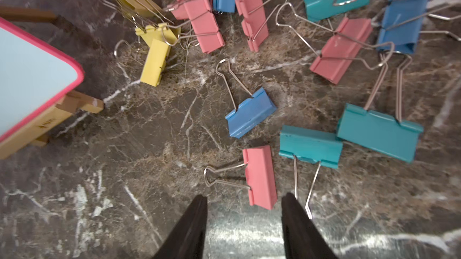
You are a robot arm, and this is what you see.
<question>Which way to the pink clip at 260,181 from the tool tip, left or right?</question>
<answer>The answer is right.</answer>
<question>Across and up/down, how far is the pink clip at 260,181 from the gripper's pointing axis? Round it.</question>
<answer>Move 2cm to the right and 5cm down.</answer>
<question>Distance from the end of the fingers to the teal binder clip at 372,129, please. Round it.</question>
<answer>The gap is 12cm.</answer>
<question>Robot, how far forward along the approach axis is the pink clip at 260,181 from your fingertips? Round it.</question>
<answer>Looks like 6cm.</answer>
